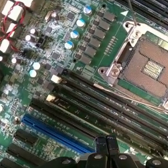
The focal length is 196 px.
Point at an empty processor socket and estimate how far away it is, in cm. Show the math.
Location: (151, 68)
Opposite edges: (141, 89), (165, 49)
Size in pixels = sqrt((165 - 141)^2 + (89 - 49)^2) = 47 px
Actual size: about 4.9 cm
Depth = focal length * actual size / size in pixels = 196 * 4.9 / 47 = 20.4 cm
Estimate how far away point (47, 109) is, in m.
0.212
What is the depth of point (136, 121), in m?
0.214
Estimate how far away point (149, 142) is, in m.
0.220
